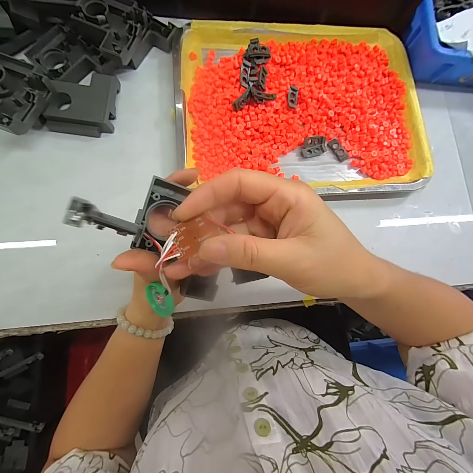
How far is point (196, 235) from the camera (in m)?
0.130
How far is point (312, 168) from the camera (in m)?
0.315
